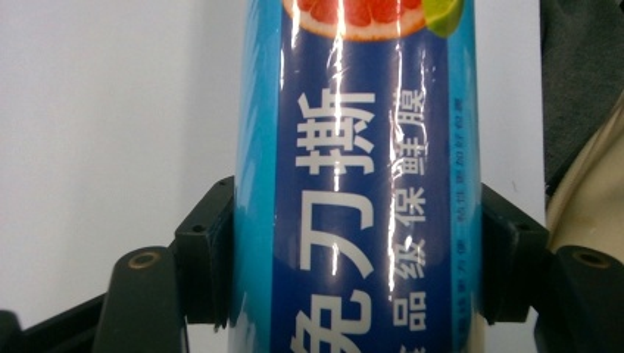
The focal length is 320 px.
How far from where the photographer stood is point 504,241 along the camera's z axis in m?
0.072

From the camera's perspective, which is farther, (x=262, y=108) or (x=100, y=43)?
(x=100, y=43)

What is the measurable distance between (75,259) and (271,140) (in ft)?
0.476

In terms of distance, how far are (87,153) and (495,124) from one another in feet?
0.669

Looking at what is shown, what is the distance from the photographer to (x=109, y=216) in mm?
156

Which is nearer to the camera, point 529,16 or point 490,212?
point 490,212

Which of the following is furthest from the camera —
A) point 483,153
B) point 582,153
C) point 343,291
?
point 582,153

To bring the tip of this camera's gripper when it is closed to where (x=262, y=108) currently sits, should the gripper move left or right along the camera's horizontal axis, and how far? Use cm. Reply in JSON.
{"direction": "left", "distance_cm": 2.0}

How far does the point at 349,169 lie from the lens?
62 millimetres

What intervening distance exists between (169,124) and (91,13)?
8.8 cm

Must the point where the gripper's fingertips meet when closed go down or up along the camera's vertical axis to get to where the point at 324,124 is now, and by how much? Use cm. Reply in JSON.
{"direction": "up", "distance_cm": 1.8}

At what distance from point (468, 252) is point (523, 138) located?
109mm

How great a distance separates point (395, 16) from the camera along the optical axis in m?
0.063

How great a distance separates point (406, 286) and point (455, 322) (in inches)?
0.54

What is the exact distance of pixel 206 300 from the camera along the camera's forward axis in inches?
2.91

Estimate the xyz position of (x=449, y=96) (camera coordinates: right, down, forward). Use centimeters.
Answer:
(2.8, -1.7, 6.6)

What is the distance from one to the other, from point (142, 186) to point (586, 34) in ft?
1.012

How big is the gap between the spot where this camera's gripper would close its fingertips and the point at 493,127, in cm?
9.0

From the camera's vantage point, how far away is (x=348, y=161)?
2.46 inches

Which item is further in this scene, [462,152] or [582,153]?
[582,153]

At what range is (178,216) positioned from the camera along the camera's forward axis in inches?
6.04

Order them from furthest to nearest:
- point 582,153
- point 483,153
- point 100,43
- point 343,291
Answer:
point 582,153
point 100,43
point 483,153
point 343,291

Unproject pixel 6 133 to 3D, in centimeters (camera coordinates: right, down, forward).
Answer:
(-16.5, -2.4, 17.1)

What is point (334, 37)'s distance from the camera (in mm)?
64

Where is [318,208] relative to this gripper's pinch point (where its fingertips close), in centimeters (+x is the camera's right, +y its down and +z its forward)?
(-0.8, -0.1, -5.1)

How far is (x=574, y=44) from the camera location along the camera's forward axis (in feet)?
0.746

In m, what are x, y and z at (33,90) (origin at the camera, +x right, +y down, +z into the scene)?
(-0.154, -0.048, 0.175)
